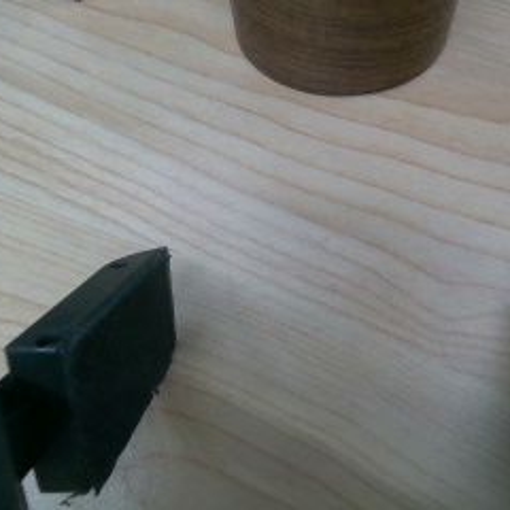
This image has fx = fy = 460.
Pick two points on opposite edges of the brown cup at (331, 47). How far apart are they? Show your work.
True span ~ 6.0 cm
Edge pixels: (241, 47), (443, 47)
Span in the image = 443 - 241 = 202 px
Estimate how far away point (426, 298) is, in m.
0.107
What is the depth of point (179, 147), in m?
0.128
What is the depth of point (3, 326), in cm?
10.5
